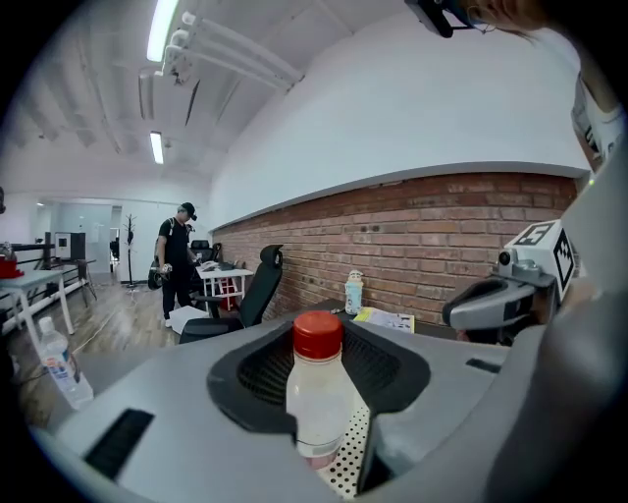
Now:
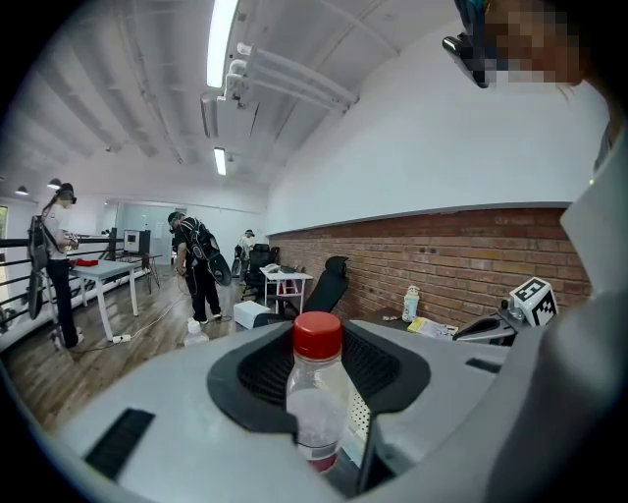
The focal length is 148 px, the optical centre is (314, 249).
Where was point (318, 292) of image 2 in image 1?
[253, 288]
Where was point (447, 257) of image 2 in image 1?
[393, 235]
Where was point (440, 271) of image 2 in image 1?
[385, 251]
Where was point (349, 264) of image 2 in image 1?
[287, 253]
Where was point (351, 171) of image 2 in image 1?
[287, 148]
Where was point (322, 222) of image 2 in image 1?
[257, 208]
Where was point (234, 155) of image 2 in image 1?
[171, 140]
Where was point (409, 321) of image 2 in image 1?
[354, 313]
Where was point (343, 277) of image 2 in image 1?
[277, 268]
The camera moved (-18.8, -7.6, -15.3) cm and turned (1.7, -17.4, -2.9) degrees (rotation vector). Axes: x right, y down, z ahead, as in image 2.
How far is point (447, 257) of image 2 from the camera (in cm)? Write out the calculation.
Same point in image 1: (393, 235)
Lens distortion: too large to triangulate
Depth ≈ 69.3 cm
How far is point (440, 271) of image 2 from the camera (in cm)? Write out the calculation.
Same point in image 1: (385, 251)
Lens distortion: too large to triangulate
Depth ≈ 72.8 cm
